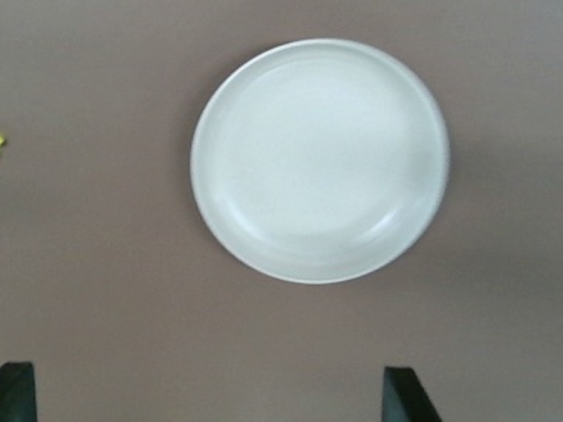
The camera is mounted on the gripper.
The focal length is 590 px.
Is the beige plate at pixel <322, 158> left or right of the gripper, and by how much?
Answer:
right 2.7 inches
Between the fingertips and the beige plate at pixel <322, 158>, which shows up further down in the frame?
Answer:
the fingertips
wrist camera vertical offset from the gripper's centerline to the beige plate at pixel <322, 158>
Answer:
up 1.1 inches
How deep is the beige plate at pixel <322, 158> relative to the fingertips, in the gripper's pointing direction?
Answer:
12.6 inches
